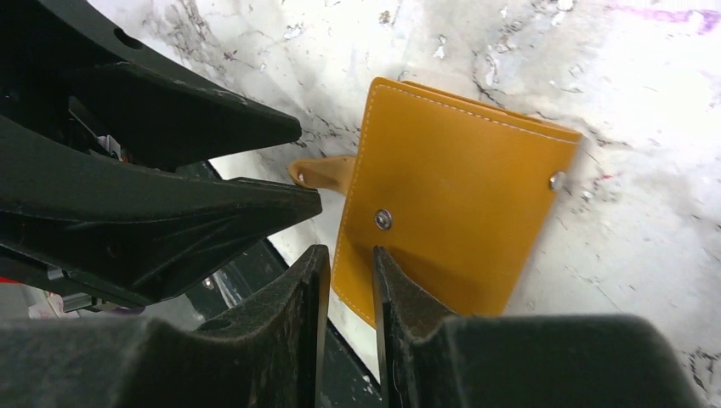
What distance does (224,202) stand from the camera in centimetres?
12.9

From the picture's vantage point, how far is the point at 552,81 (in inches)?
4.76

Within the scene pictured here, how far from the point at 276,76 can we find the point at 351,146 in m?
0.064

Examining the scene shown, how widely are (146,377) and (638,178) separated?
0.433ft

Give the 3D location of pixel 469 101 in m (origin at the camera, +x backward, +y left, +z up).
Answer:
(-0.122, -0.035, 0.035)

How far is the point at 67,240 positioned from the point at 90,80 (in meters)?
0.059

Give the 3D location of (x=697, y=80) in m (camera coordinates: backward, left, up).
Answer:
(-0.099, -0.091, 0.034)

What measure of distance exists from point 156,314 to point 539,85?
15.65 inches

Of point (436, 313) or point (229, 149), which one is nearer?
point (436, 313)

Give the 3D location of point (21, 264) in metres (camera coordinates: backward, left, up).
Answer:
(-0.108, 0.101, -0.017)

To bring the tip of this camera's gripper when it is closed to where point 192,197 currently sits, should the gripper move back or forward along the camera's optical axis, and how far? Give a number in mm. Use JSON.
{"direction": "back", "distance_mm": 29}

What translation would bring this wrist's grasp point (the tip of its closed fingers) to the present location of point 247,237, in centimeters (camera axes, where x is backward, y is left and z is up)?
(-0.9, 4.4, 0.5)

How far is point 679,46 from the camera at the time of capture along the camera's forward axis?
100mm

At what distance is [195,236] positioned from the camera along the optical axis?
5.44 inches

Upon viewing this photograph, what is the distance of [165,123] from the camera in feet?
0.501

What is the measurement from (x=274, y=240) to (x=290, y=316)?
15.9 centimetres

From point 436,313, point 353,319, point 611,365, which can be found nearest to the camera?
point 611,365

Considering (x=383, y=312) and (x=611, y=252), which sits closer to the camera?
(x=383, y=312)

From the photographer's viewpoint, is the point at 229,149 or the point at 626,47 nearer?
the point at 626,47

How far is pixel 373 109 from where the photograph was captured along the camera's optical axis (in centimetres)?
14.2

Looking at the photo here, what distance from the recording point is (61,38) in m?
0.114

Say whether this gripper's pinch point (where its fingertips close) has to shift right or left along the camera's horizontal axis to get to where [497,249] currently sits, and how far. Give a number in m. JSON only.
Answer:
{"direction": "right", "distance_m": 0.050}

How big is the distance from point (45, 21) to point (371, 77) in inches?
4.45

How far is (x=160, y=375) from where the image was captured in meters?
0.034

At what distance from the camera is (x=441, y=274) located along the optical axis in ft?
0.444

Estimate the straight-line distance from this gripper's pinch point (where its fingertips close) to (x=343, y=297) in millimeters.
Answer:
35

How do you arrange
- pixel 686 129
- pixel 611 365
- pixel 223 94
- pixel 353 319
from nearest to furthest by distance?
pixel 611 365
pixel 686 129
pixel 223 94
pixel 353 319
